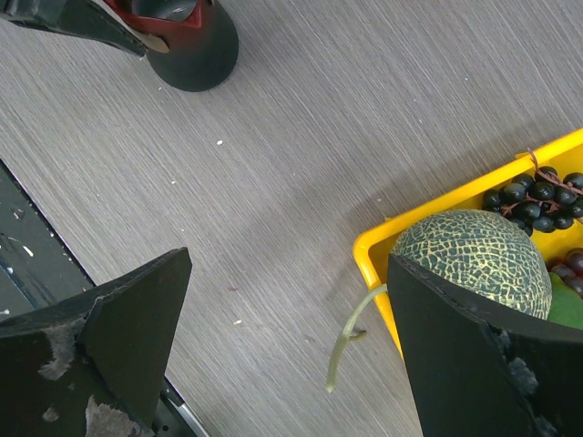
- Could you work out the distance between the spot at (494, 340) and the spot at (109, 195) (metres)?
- 0.372m
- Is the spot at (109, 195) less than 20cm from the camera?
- No
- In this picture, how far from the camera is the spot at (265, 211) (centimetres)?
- 36.6cm
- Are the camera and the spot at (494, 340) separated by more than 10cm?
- No
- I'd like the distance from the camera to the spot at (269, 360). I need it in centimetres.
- 37.5cm
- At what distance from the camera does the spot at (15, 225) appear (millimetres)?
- 360mm
